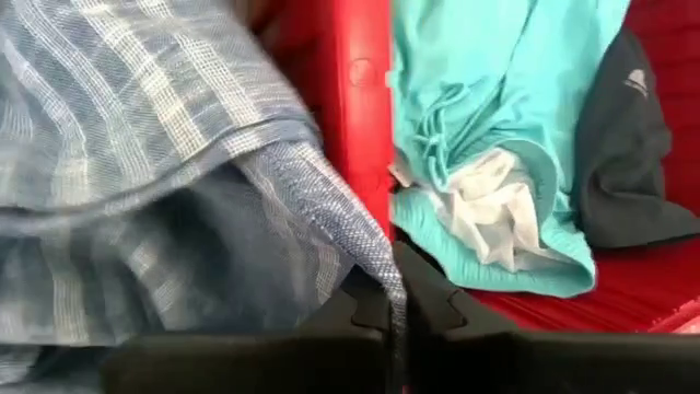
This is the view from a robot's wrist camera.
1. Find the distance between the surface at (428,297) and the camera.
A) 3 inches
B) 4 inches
A)
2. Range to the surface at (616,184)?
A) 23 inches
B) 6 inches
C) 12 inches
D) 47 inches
C)
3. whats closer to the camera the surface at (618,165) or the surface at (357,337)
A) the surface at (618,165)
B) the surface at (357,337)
B)
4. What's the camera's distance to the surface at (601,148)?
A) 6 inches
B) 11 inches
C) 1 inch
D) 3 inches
B)
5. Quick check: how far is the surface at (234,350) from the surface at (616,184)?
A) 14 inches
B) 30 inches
A)
